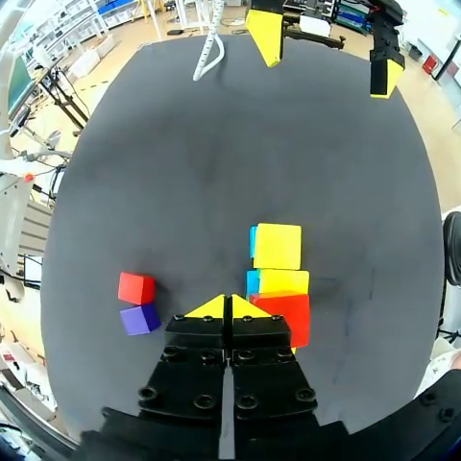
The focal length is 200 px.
<question>Printing this photo line by line beginning at the top, would the purple cube at pixel [140, 319] start printing later than the yellow cube at pixel [278, 240]?</question>
<answer>yes</answer>
<question>A bar sliding in from the right side of the image would reach which one last, the yellow cube at pixel [278, 240] or the red cube at pixel [136, 288]?</question>
<answer>the red cube</answer>
<question>Setting something down next to the purple cube at pixel [140, 319] but not between the yellow cube at pixel [278, 240] and the purple cube at pixel [140, 319], which side of the purple cube at pixel [140, 319] should it go, right or left?</question>
<answer>left</answer>
